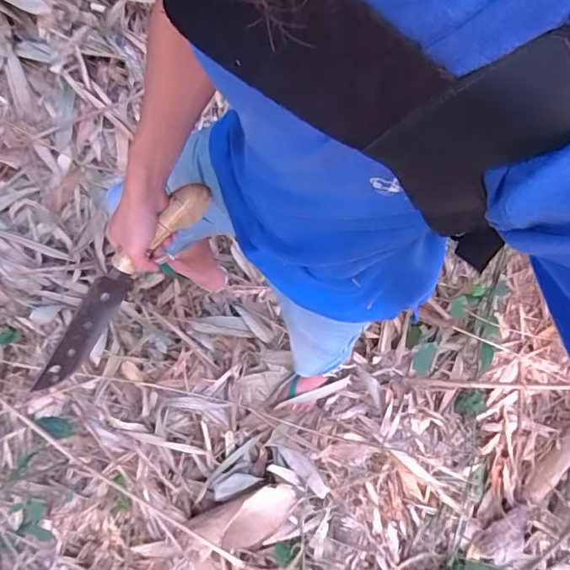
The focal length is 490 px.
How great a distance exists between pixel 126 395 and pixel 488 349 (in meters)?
0.978

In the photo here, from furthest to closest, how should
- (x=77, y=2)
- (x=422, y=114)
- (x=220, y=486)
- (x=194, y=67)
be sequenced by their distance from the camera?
(x=220, y=486)
(x=77, y=2)
(x=194, y=67)
(x=422, y=114)

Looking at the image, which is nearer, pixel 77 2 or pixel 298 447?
pixel 77 2

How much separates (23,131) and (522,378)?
155.0cm

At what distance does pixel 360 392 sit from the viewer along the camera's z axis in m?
1.416

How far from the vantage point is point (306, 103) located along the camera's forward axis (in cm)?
23.2

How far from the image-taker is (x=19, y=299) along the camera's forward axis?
1.313 meters

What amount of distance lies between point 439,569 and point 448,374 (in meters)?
0.658

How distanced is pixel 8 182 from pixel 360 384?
1.111 metres

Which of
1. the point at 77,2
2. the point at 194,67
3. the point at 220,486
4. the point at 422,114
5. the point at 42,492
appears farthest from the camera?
the point at 42,492

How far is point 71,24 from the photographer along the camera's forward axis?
3.908 ft

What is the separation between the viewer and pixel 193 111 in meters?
0.552

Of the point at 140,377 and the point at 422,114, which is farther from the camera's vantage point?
the point at 140,377

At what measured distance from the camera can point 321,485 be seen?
53.74 inches

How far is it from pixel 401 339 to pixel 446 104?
123.9 cm

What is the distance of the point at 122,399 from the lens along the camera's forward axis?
1358 millimetres

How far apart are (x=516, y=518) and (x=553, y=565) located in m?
0.223

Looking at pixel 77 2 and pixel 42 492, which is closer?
pixel 77 2

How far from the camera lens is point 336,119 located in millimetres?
232

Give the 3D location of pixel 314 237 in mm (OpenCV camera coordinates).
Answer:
(30, -47, 487)

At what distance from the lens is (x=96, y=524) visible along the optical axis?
5.059 ft

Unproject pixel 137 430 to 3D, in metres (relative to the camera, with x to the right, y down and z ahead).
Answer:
(-0.410, 0.403, 1.363)

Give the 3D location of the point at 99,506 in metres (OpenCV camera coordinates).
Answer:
(-0.556, 0.665, 1.479)
